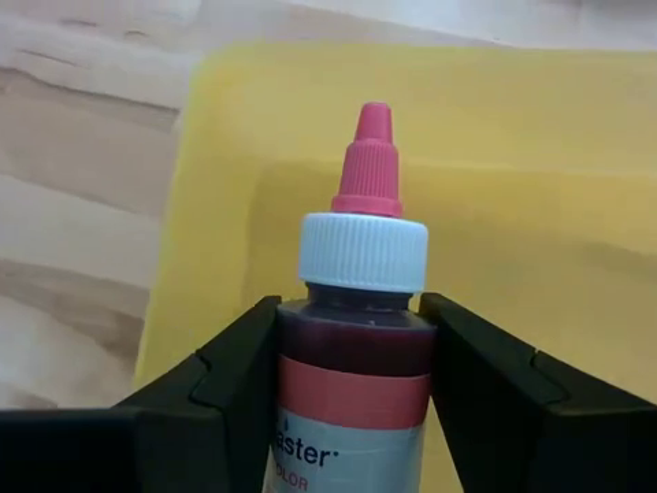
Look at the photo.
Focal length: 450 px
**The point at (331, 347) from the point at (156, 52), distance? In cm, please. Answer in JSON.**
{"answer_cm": 21.3}

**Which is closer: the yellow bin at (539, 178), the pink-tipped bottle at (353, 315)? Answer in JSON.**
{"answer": "pink-tipped bottle"}

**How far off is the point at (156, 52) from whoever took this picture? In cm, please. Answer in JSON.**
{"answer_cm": 23.1}

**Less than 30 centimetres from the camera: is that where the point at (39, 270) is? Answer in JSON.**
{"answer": true}

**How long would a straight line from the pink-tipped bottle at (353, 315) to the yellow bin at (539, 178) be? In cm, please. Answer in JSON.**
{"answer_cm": 14.6}

